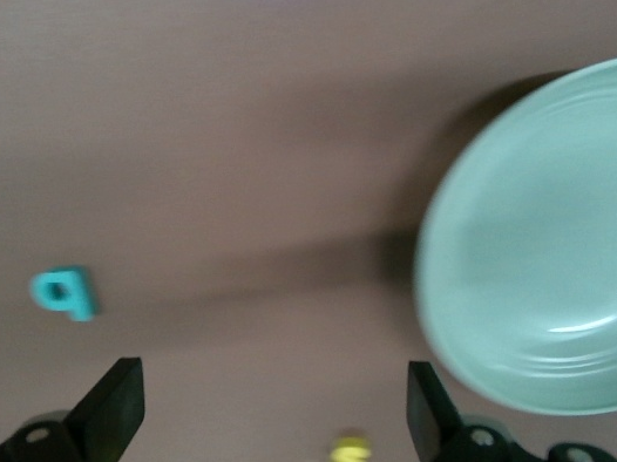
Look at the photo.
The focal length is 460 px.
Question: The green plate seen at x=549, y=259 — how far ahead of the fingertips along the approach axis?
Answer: approximately 0.086 meters

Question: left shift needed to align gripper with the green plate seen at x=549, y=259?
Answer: no

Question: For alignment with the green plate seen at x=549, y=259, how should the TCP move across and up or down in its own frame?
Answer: right by 0.144 meters, up by 0.020 meters

